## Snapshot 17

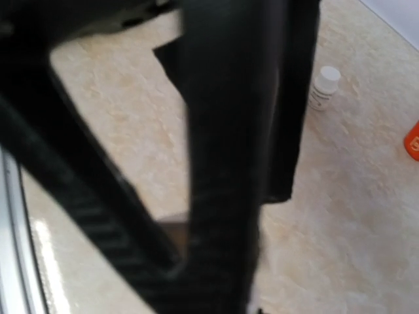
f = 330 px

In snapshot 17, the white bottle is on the right.
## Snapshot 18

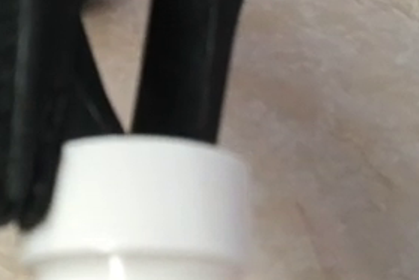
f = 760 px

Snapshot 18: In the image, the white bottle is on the left.
